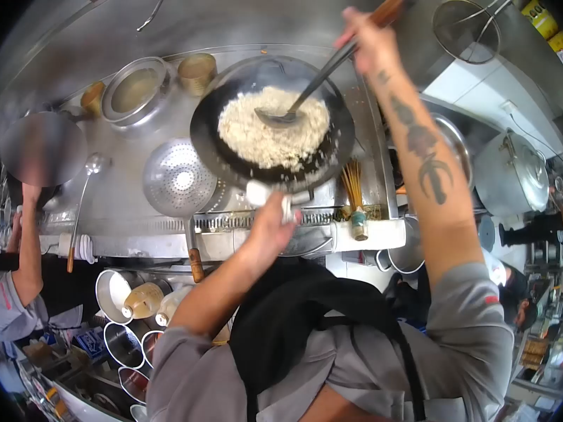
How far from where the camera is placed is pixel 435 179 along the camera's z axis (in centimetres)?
23.1

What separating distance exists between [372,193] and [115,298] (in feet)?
3.47

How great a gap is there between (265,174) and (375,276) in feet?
4.09

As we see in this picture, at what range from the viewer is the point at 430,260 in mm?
247

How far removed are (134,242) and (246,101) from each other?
60.8 cm

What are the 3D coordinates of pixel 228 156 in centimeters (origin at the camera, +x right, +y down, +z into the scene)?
(-14.4, -14.9, 56.2)

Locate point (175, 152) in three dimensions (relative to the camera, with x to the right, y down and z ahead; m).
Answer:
(-0.358, -0.199, 0.652)

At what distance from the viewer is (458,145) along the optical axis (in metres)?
0.59

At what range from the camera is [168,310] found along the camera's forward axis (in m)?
0.42

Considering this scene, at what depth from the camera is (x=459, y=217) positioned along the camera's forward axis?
0.712 ft

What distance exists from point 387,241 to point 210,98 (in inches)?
27.78

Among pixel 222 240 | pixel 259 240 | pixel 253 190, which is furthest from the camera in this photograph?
pixel 222 240

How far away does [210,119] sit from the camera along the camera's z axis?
0.55 m

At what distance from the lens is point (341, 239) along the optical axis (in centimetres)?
65.3

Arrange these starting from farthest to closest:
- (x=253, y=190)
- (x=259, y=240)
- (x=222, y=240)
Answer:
(x=222, y=240) > (x=253, y=190) > (x=259, y=240)

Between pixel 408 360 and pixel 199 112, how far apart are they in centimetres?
65.5

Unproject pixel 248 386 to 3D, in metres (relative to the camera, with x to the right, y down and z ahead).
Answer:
(-0.036, 0.187, 0.173)

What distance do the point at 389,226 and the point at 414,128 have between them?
52.1cm

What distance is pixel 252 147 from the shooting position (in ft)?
1.94

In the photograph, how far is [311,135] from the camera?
604 millimetres

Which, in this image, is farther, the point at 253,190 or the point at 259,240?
the point at 253,190

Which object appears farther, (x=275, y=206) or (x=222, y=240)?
(x=222, y=240)

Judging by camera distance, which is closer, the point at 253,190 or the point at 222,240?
the point at 253,190
